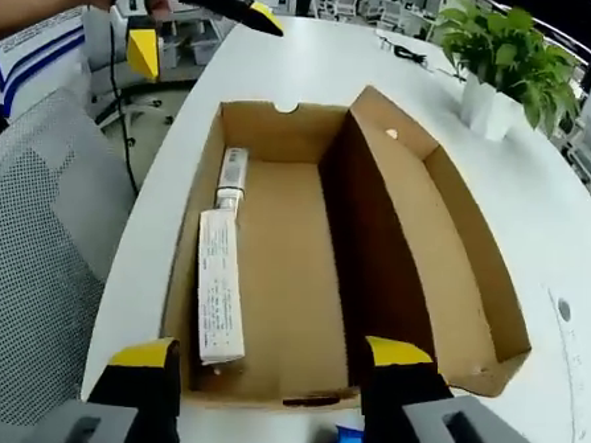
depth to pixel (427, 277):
0.18 meters
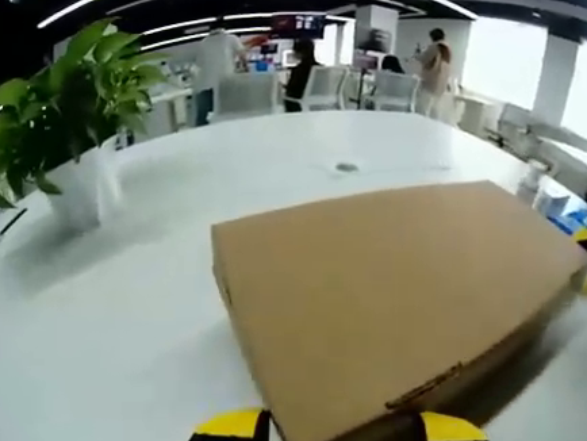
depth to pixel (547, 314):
0.13 meters
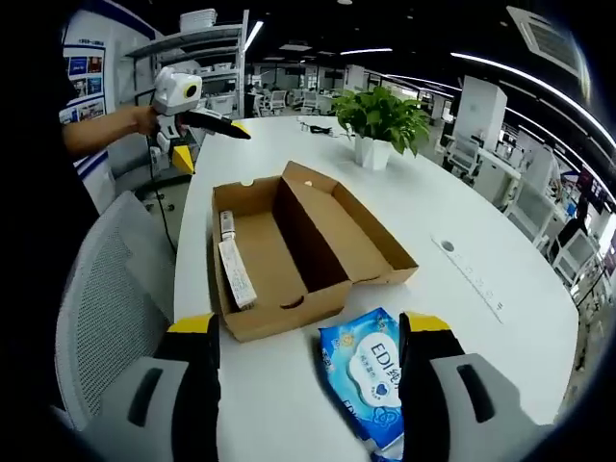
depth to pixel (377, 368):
0.20 meters
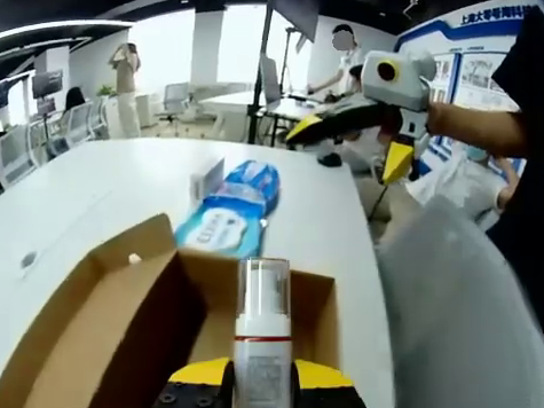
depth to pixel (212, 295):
0.24 meters
